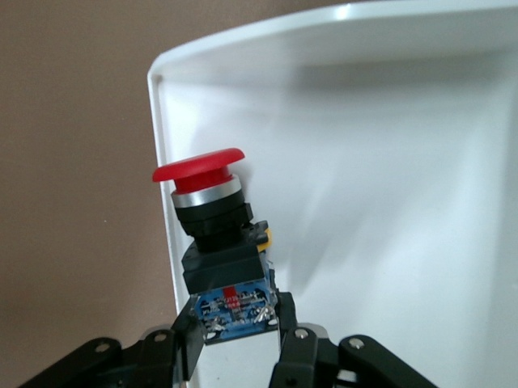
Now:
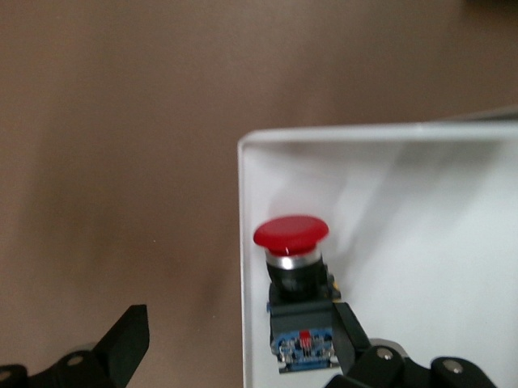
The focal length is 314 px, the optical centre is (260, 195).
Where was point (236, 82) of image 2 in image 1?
[175, 39]
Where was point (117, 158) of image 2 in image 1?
[54, 133]
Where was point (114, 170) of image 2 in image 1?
[52, 146]
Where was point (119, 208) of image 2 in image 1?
[62, 188]
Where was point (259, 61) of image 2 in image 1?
[198, 14]
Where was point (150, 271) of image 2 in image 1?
[103, 254]
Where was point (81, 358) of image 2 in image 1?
on the gripper
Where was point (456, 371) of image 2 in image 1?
on the gripper
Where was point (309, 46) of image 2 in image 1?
out of view
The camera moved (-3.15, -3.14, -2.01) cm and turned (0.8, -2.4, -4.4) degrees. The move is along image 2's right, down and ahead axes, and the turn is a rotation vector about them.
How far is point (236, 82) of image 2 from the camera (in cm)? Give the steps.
In image 1: (175, 39)
Lens distortion: small
Without the rotation = (175, 39) rotated by (-0.8, 2.4, 4.4) degrees = (201, 40)
Shift in y = 40 - 82 = -42 px
Pixels from centre = 40 - 195 = -155 px
Depth = (focal length * move down - pixels from centre * move ahead) / shift = (314 * (-3.14) - (-155) * (-2.01)) / (-42) = (-985.96 - 311.55) / (-42) = -1297.51 / (-42) = 30.9 cm
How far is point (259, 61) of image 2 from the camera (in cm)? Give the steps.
In image 1: (198, 14)
Lens distortion: small
Without the rotation = (198, 14) rotated by (-0.8, 2.4, 4.4) degrees = (226, 17)
Shift in y = 17 - 61 = -44 px
Pixels from centre = 17 - 195 = -178 px
Depth = (focal length * move down - pixels from centre * move ahead) / shift = (314 * (-3.14) - (-178) * (-2.01)) / (-44) = (-985.96 - 357.78) / (-44) = -1343.74 / (-44) = 30.5 cm
